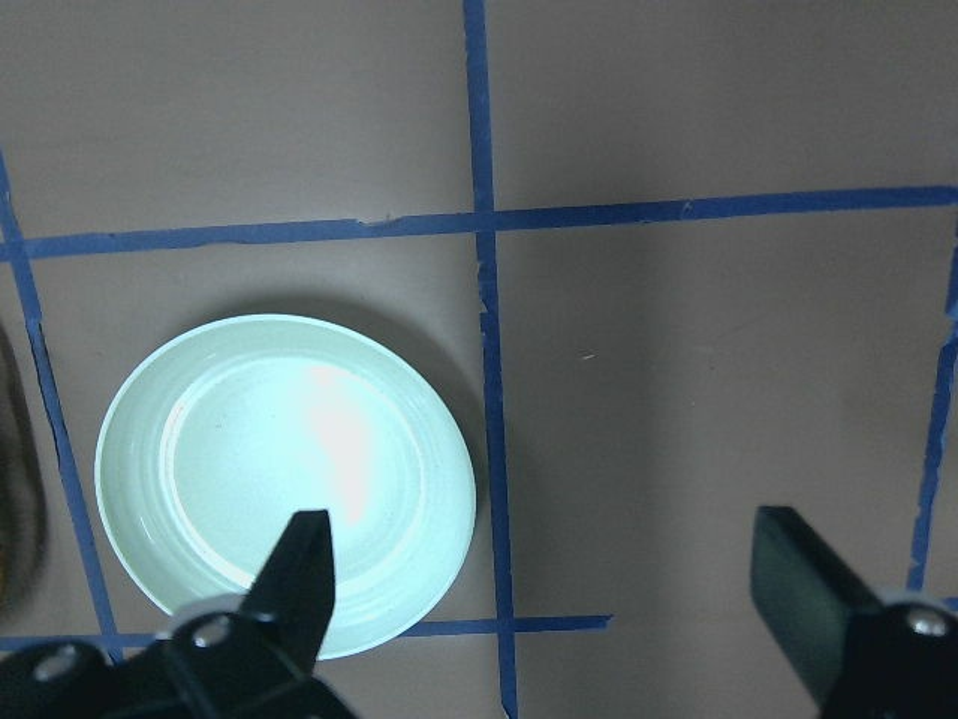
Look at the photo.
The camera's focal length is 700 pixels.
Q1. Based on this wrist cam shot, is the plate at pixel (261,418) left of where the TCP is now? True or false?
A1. true

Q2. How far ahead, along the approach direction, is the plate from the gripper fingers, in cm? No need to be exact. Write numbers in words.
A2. twenty-one centimetres

